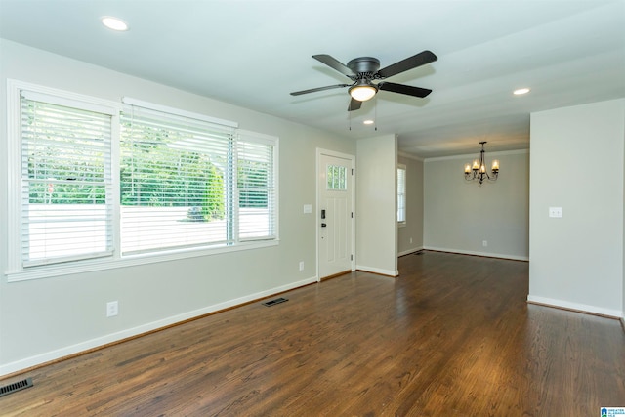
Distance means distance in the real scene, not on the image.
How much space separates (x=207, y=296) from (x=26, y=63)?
8.85 feet

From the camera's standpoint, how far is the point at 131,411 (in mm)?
1910

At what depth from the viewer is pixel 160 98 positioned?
3.10 meters

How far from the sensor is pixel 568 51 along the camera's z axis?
2.35 m

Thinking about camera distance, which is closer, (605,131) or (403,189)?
(605,131)

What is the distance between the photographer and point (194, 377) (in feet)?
7.53

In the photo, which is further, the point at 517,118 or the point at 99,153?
the point at 517,118

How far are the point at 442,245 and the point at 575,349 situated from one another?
5382 mm

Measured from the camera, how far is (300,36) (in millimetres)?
2176

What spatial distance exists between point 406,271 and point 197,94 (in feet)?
15.4

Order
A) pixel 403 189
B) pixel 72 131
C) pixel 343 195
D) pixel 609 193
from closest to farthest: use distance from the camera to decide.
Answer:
pixel 72 131
pixel 609 193
pixel 343 195
pixel 403 189

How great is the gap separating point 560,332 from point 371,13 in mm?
3580

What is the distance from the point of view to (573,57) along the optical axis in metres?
2.45

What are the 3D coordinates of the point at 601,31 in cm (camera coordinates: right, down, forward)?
(203, -124, 208)

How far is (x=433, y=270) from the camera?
5867 mm

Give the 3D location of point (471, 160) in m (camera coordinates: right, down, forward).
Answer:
(4.01, -1.21, 7.46)

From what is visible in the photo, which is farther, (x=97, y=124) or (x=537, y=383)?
(x=97, y=124)

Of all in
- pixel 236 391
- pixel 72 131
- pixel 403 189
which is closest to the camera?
pixel 236 391

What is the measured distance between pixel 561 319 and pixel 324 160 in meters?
3.78

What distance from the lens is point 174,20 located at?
1.99 m

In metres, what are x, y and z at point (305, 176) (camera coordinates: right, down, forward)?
(-0.12, -0.51, 4.71)

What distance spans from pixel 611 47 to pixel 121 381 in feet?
14.9

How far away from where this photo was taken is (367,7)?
1844 millimetres
